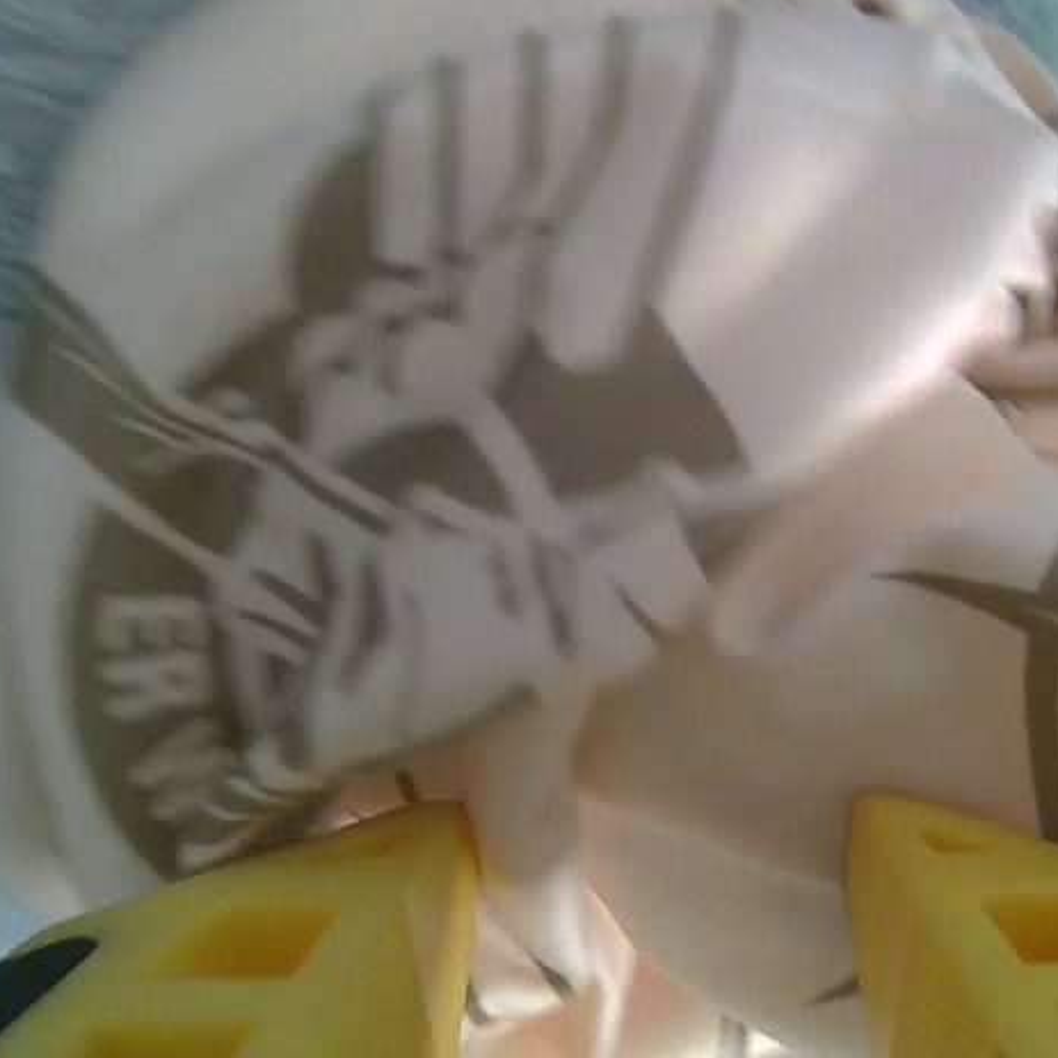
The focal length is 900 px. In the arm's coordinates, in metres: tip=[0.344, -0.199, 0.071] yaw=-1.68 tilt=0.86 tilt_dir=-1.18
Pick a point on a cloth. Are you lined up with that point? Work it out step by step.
Cloth: at (640, 428)
Going straight down, the gripper lands at: (656, 848)
Gap right in the picture ≈ -0.003 m
Gap up in the picture ≈ 0.044 m
Picture right, in the arm's axes = (cos(yaw), sin(yaw)) = (cos(-1.68), sin(-1.68)) = (-0.109, -0.994)
Picture up, in the arm's axes = (-sin(yaw), cos(yaw)) = (0.994, -0.109)
Move = gap right * picture right + gap up * picture up = -0.003 * (-0.109, -0.994) + 0.044 * (0.994, -0.109) = (0.044, -0.002) m
New position = tip + move = (0.344, -0.199) + (0.044, -0.002) = (0.388, -0.201) m
Distance to move = sqrt(0.044^2 + (-0.002)^2) = 0.044 m
Lined up (within 0.02 m)? 0.044 >= 0.02, so no
